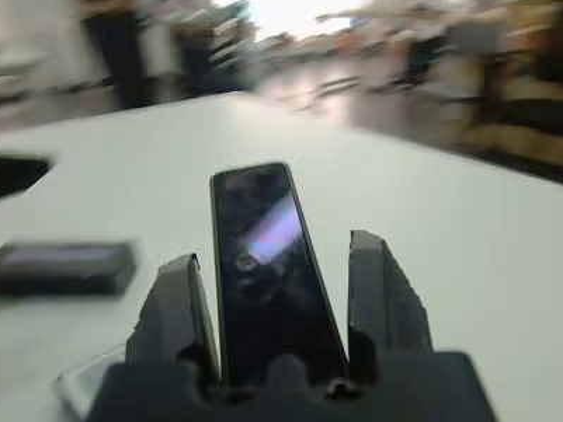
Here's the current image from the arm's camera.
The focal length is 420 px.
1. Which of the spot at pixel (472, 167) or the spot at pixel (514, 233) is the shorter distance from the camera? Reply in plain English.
The spot at pixel (514, 233) is in front.
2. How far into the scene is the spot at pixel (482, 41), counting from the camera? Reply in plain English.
It's 84.6 inches away.
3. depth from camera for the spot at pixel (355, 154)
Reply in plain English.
It's about 24.4 inches away.
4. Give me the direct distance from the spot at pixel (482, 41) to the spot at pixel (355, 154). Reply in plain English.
Around 75.7 inches, point to point.
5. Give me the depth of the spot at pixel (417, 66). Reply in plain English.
I'd estimate 129.4 inches.
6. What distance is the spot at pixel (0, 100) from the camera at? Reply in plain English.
Depth: 131.6 inches.
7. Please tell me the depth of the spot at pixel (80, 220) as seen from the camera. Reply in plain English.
18.2 inches or so.
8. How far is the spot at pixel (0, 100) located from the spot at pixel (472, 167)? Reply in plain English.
About 146.9 inches, straight-line.
